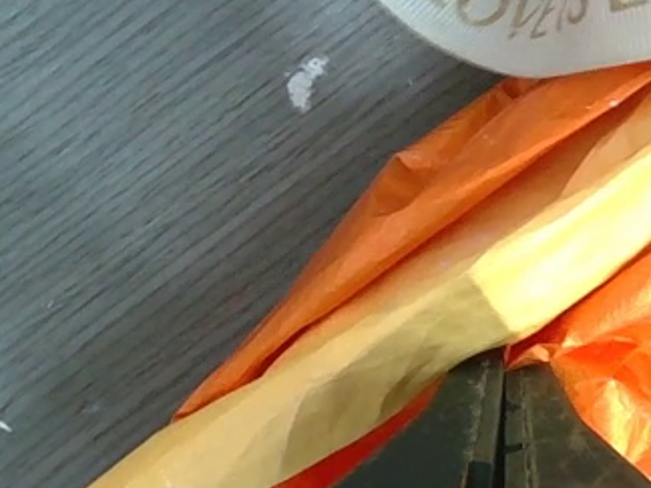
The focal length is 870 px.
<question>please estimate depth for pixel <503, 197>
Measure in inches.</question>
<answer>5.0 inches.</answer>
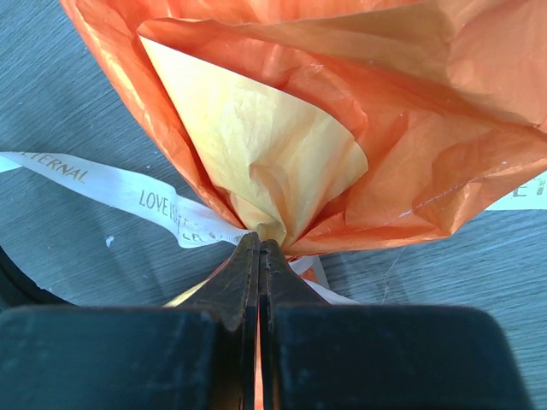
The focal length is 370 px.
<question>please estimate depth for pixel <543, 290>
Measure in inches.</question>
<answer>7.2 inches.</answer>
